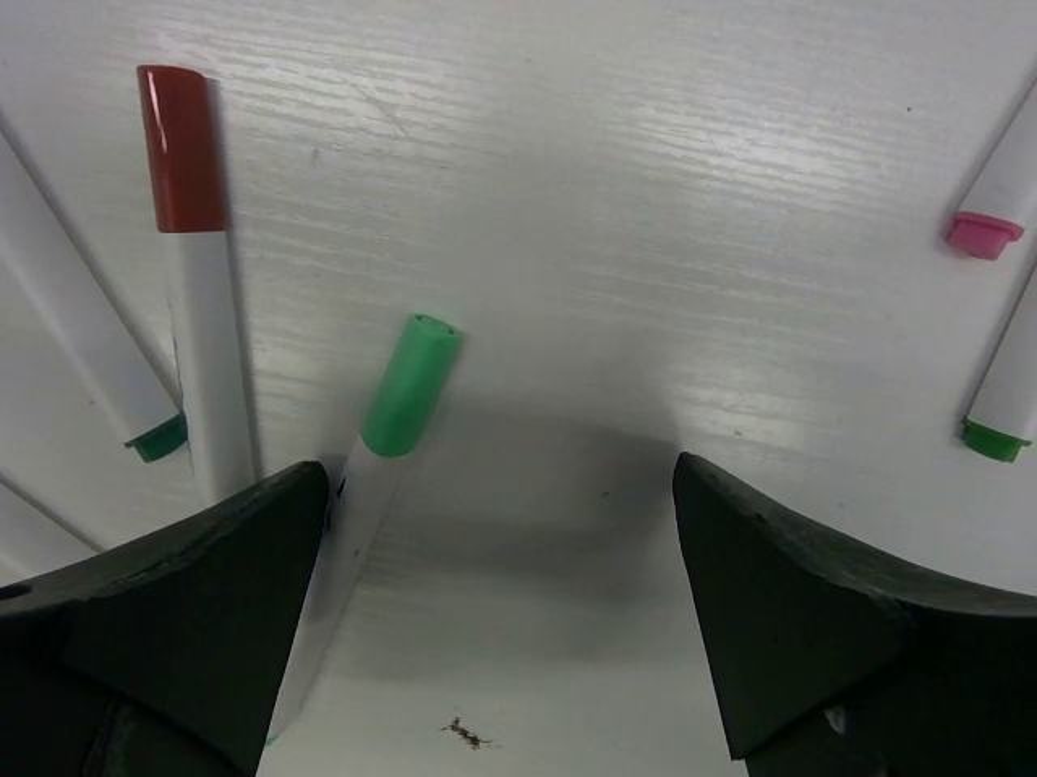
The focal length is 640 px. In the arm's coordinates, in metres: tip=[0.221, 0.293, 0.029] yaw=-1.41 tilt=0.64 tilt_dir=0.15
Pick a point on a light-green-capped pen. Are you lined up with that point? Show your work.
Light-green-capped pen: pixel (407, 389)
Going straight down, the gripper lands at: (499, 472)
Offset right in the picture ~ -0.019 m
Offset up in the picture ~ 0.022 m
Picture right, in the arm's axes = (cos(yaw), sin(yaw)) = (cos(-1.41), sin(-1.41)) = (0.160, -0.987)
Picture up, in the arm's axes = (-sin(yaw), cos(yaw)) = (0.987, 0.160)
Move = offset right * picture right + offset up * picture up = -0.019 * (0.160, -0.987) + 0.022 * (0.987, 0.160) = (0.019, 0.022) m
New position = tip + move = (0.221, 0.293) + (0.019, 0.022) = (0.240, 0.315) m
Length of the move = sqrt(0.019**2 + 0.022**2) = 0.029 m
Lined up (within 0.02 m)? 0.029 >= 0.02, so no
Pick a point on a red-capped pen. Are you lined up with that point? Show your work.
Red-capped pen: pixel (180, 149)
Going straight down, the gripper lands at: (499, 472)
Offset right in the picture ~ -0.059 m
Offset up in the picture ~ 0.071 m
Picture right, in the arm's axes = (cos(yaw), sin(yaw)) = (cos(-1.41), sin(-1.41)) = (0.160, -0.987)
Picture up, in the arm's axes = (-sin(yaw), cos(yaw)) = (0.987, 0.160)
Move = offset right * picture right + offset up * picture up = -0.059 * (0.160, -0.987) + 0.071 * (0.987, 0.160) = (0.061, 0.070) m
New position = tip + move = (0.221, 0.293) + (0.061, 0.070) = (0.282, 0.363) m
Length of the move = sqrt(0.061**2 + 0.070**2) = 0.093 m
Lined up (within 0.02 m)? 0.093 >= 0.02, so no
